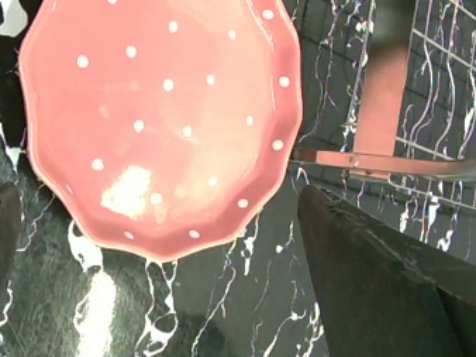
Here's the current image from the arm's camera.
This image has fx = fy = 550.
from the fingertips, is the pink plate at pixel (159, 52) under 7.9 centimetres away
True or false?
False.

